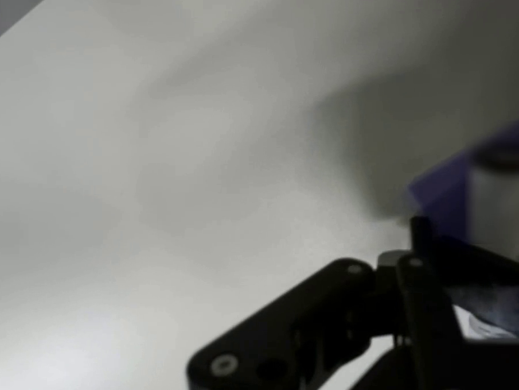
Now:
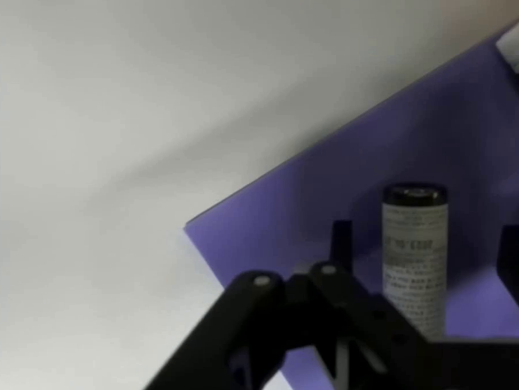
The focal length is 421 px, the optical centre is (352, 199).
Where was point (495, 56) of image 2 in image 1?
out of view
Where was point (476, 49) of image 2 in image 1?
out of view
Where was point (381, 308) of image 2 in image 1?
on the gripper
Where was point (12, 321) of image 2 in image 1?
[244, 266]
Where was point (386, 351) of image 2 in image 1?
on the gripper
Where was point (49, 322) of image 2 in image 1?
[277, 268]
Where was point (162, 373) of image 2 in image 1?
on the gripper
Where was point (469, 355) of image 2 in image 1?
on the gripper
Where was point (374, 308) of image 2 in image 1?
on the gripper
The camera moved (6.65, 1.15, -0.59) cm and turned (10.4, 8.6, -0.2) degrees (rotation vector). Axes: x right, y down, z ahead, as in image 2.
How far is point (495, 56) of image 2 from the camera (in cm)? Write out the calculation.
Match in image 1: out of view, so can't triangulate
Estimated depth ≈ 16.1 cm
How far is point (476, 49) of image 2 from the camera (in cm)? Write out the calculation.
Match in image 1: out of view, so can't triangulate
Estimated depth ≈ 16.1 cm
